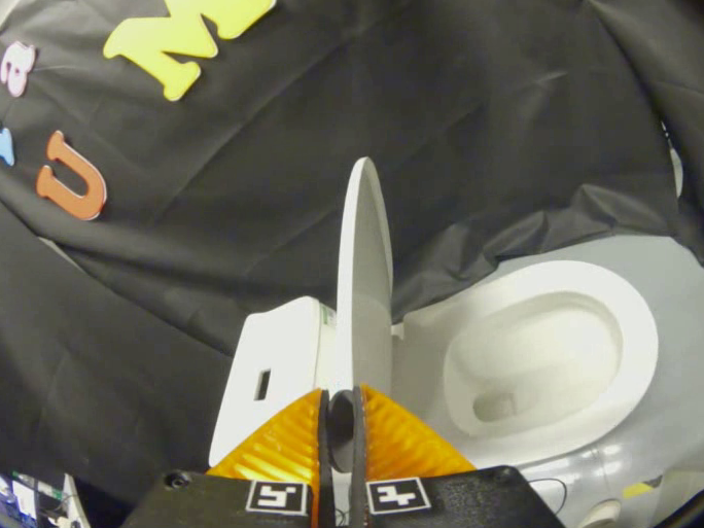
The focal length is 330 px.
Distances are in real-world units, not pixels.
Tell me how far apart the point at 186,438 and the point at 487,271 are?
1.41 meters

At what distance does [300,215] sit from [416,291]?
0.62 meters

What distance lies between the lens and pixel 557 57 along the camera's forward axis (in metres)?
0.59

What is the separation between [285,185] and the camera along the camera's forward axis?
0.97 meters

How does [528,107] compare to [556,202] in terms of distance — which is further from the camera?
[556,202]

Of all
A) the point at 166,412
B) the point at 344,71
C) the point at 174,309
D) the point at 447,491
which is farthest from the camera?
the point at 174,309

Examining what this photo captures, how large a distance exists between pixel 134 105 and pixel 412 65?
80.6 cm

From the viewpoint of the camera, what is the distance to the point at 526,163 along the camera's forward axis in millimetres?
913

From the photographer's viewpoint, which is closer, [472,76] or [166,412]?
[472,76]

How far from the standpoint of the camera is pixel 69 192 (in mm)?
908

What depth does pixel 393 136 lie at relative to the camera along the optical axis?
0.87 metres

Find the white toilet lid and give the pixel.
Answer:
(364, 264)

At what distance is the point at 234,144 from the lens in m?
0.85

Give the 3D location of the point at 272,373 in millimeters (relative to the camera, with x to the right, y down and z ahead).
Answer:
(-130, 205, 506)

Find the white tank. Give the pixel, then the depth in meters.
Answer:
(274, 366), 0.515 meters

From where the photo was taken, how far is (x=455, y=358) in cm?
56.0

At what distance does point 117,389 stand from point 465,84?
1696 mm

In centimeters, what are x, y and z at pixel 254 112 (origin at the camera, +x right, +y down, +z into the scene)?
(-26.1, -46.9, 78.2)

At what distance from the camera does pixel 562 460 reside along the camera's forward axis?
27.8 centimetres
